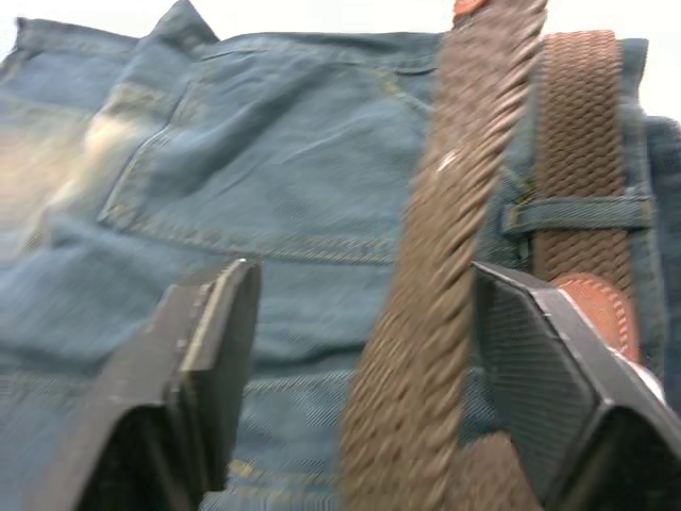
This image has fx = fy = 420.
| distance the point at (598,377) to the point at (255,421) (mm) | 128 |
| the point at (227,351) vs the point at (354,331) closest | point at (227,351) |
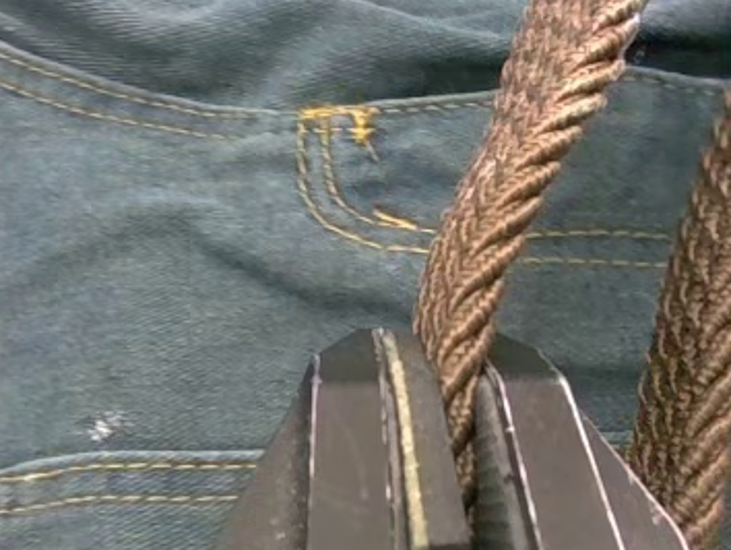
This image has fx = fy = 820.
| distance the point at (267,377) to the point at (238,149) (mm) | 53 |
| the point at (298,455) vs the point at (120,89) closest | point at (298,455) |
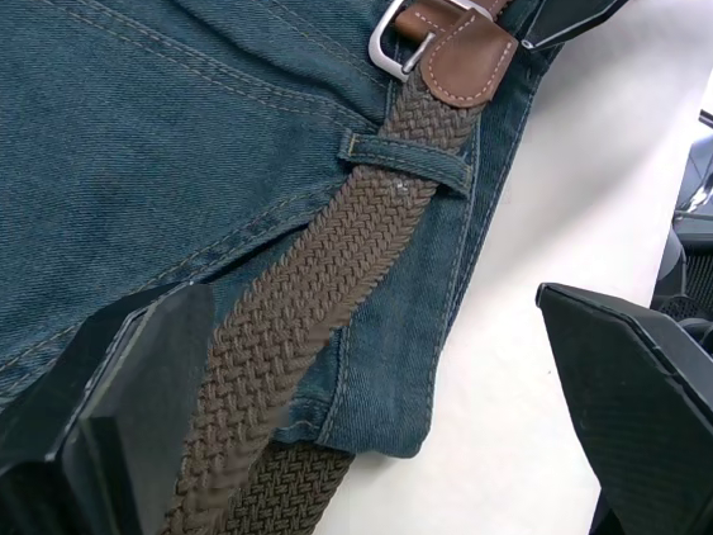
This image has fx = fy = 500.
| distance the point at (481,509) to the point at (296,415) (mm) | 103 |
| the point at (156,159) vs the point at (481,509) closest | point at (156,159) |
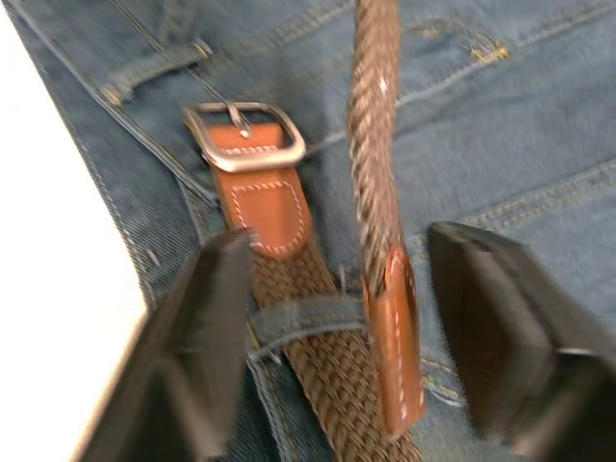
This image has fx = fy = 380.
| distance the point at (257,253) to the point at (10,56) (mm) | 177 |
| the point at (145,194) vs the point at (257,253) closest | point at (257,253) |
